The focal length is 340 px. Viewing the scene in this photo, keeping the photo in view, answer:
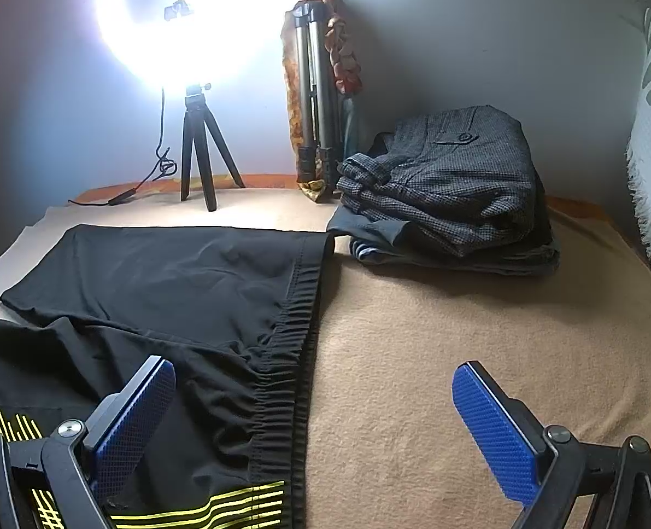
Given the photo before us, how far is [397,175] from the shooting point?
0.342 m

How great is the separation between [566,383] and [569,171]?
1.442 feet

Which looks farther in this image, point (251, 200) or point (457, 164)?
point (251, 200)

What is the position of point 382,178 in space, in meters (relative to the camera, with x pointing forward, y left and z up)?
(0.336, -0.059, 0.088)

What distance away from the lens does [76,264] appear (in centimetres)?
38.0

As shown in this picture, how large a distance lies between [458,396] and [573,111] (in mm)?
565

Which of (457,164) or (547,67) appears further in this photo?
(547,67)

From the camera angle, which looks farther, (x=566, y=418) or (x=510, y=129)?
(x=510, y=129)

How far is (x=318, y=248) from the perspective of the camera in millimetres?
331

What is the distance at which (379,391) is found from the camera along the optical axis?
230mm

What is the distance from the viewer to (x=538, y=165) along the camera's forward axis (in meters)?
0.484

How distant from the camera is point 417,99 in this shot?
47.2 cm

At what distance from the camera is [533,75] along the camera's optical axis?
1.306 ft

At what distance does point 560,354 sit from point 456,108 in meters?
0.399

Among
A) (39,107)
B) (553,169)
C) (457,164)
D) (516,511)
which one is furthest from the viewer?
(39,107)

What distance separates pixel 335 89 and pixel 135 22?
40.9 cm

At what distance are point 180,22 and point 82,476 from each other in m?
0.616

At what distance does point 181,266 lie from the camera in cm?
36.1

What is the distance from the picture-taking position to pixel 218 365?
228mm

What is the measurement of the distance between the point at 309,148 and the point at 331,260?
21.5 centimetres

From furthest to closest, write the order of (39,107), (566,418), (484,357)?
(39,107) → (484,357) → (566,418)

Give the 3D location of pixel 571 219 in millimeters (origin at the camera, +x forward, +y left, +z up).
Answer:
(412, -378, 66)

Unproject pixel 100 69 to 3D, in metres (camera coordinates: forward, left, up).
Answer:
(0.502, 0.468, 0.412)
